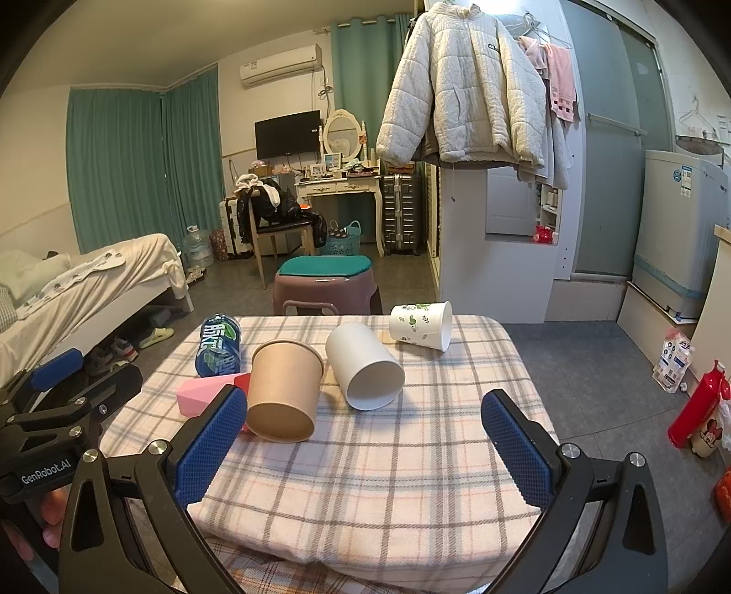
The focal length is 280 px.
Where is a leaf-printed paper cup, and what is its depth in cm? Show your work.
Pixel: (425, 324)
Edge pixels: (420, 304), (420, 345)
Apparent size = 345 - 304 = 41 px
Physical size ≈ 5.9 cm
Depth = focal length × physical size / apparent size = 280 × 5.9 / 41 = 40.3 cm
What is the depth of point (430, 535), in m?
0.173
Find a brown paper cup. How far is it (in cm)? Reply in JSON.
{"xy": [288, 370], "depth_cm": 27.7}
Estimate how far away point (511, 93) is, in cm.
69.8
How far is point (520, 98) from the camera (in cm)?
68.3
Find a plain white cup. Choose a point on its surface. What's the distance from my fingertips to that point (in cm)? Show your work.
Where the fingertips would meet: pixel (367, 384), depth ≈ 12.9 cm
Plain white cup: pixel (371, 378), depth ≈ 32.0 cm
Forward = object depth - fingertip depth = 32.0 - 12.9 = 19.1 cm
Right of the fingertips ≈ 0.6 cm
Down from the fingertips ≈ 4.7 cm
Straight-line distance = √(forward² + right² + down²) = √(19.1² + 0.6² + 4.7²) = 19.7 cm
